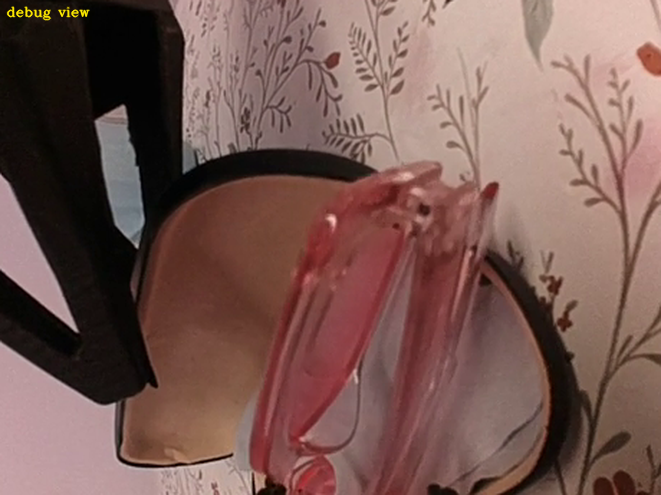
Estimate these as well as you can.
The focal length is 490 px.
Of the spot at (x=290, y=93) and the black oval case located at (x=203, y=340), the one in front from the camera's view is the black oval case located at (x=203, y=340).
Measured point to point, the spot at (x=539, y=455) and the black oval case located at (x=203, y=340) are 3.5 inches apart.
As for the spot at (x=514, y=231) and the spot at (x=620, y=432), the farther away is the spot at (x=514, y=231).
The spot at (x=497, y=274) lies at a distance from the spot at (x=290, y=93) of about 5.8 inches.
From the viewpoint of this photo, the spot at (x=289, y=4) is 8.9 inches away.
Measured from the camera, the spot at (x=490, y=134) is 4.6 inches away.
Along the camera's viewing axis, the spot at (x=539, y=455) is 3.7 inches out.
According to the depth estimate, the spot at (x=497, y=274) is 4.3 inches from the camera.
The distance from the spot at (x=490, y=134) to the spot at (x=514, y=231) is 1.0 inches.
